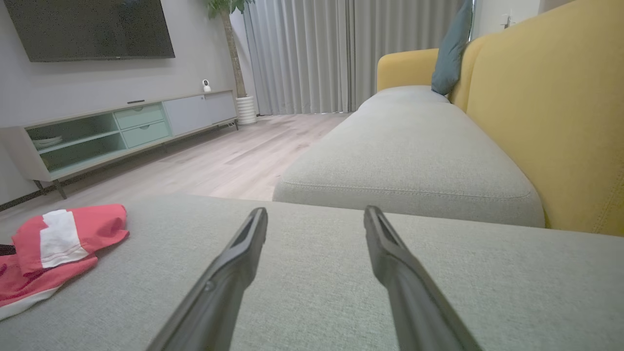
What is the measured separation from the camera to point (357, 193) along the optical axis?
1.634 feet

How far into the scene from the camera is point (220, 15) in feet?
9.953

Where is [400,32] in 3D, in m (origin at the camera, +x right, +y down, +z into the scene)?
(1.088, -2.018, 2.929)

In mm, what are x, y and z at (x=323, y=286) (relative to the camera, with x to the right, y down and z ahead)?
(10, 81, 213)

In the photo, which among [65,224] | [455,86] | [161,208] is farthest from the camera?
[455,86]

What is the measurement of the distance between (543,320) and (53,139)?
2.316m

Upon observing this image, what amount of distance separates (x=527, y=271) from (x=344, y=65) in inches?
141.19

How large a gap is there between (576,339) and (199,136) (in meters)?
3.315

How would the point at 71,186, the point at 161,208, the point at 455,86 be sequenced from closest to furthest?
the point at 161,208 < the point at 455,86 < the point at 71,186

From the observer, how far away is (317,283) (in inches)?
8.55

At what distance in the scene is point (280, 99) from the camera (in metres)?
3.847

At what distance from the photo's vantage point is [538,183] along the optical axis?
18.05 inches

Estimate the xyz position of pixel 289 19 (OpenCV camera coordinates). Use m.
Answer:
(-0.322, -2.432, 3.282)

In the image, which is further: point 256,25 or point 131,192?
point 256,25

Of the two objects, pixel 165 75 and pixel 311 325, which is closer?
pixel 311 325

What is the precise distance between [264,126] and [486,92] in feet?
8.767

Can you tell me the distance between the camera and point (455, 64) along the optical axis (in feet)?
4.422

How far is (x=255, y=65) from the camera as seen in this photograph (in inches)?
146.94

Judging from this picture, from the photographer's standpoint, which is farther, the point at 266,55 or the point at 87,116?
the point at 266,55

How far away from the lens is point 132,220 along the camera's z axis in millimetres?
395

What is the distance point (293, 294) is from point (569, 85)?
578 millimetres

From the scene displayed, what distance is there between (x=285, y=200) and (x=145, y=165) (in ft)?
6.692

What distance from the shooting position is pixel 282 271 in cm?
23.6
